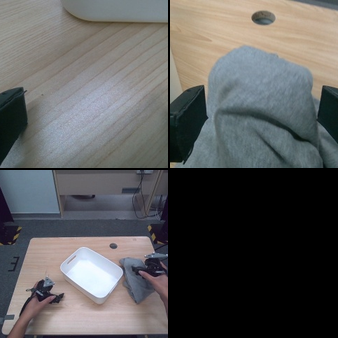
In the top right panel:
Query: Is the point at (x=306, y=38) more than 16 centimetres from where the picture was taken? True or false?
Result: True.
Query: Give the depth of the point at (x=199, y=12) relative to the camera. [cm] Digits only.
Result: 32.8
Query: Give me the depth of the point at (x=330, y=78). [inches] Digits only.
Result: 9.4
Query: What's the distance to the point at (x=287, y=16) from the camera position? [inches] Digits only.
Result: 12.6
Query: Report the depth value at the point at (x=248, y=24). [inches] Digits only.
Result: 12.0
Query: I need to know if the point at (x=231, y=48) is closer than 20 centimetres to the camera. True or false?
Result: False.
